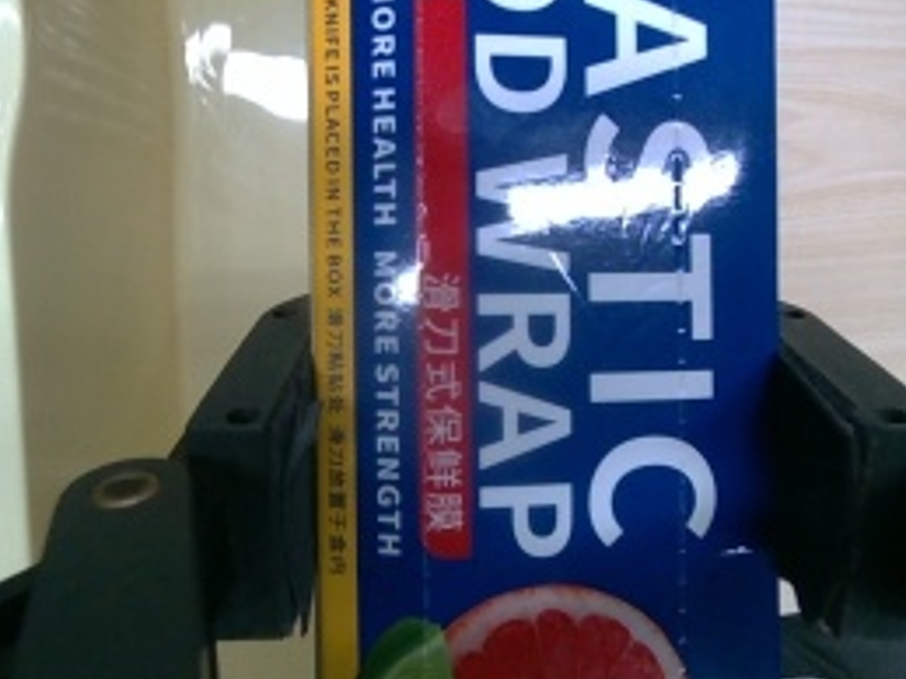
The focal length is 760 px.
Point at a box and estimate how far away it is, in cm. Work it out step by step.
Location: (543, 292)
Endpoints: (316, 299), (774, 299)
Apparent span = 774 - 316 = 458 px
Real span ≈ 5.3 cm
Depth = focal length × real span / apparent span = 760 × 5.3 / 458 = 8.8 cm
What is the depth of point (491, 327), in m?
0.085
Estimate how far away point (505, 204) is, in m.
0.086
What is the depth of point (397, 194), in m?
0.085
